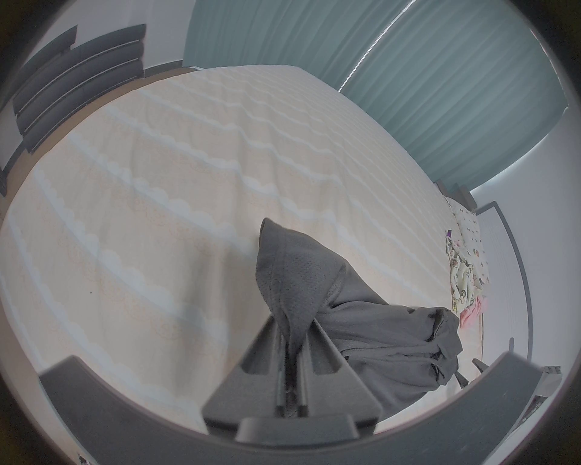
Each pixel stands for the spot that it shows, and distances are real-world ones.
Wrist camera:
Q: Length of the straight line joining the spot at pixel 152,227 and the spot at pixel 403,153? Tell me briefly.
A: Looks like 117.8 centimeters.
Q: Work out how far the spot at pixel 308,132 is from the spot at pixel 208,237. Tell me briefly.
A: Around 29.1 centimeters.
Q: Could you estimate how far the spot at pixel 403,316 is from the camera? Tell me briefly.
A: It's 19.9 centimeters away.
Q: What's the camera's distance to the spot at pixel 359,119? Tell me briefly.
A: Approximately 60.4 centimeters.
